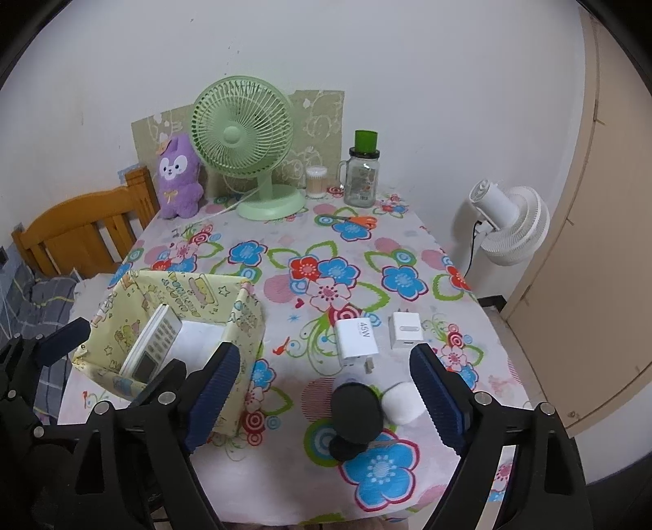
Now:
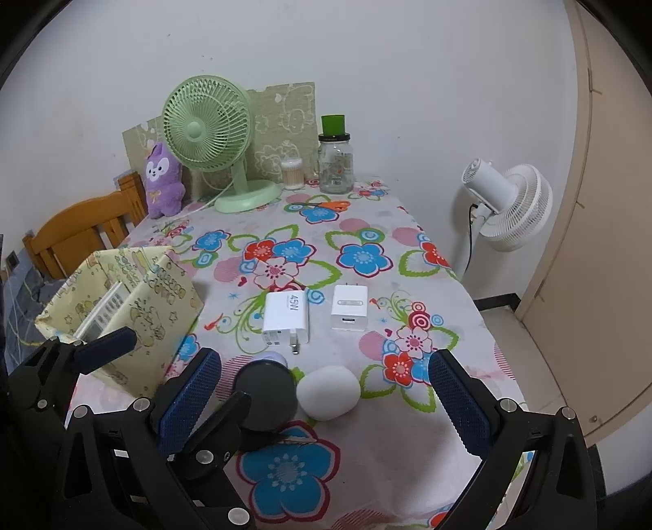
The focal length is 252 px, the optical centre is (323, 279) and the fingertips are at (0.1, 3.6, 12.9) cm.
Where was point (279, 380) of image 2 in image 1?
[368, 400]
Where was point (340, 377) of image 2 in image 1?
[412, 392]
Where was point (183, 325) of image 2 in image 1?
[254, 353]
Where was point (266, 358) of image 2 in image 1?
[349, 381]
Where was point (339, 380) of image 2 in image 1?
[412, 394]
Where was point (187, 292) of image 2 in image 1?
[258, 320]
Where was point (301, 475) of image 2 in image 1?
[392, 469]
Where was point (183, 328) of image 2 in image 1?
[254, 355]
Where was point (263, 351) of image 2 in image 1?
[340, 372]
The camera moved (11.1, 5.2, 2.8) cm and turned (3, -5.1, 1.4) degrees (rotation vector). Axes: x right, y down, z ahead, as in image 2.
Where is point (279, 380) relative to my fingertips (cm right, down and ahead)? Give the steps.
In image 1: (368, 400)
Lens distortion: too large to triangulate
Estimated depth ≈ 20.5 cm
Right of the camera ≈ -3.9 cm
Down from the camera ≈ 8.8 cm
Offset = (right, down, depth) − fingertips = (-3.9, 8.8, 20.5) − (0.1, 3.6, 12.9) = (-4.0, 5.2, 7.6) cm
Between the fingers? no
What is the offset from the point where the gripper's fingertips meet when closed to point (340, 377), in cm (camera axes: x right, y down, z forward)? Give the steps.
In image 1: (412, 392)
Lens distortion: too large to triangulate
Estimated depth ≈ 20.7 cm
Right of the camera ≈ 1.4 cm
Down from the camera ≈ 8.5 cm
Offset = (right, down, depth) − fingertips = (1.4, 8.5, 20.7) − (0.1, 3.6, 12.9) = (1.3, 4.9, 7.8) cm
Between the fingers? no
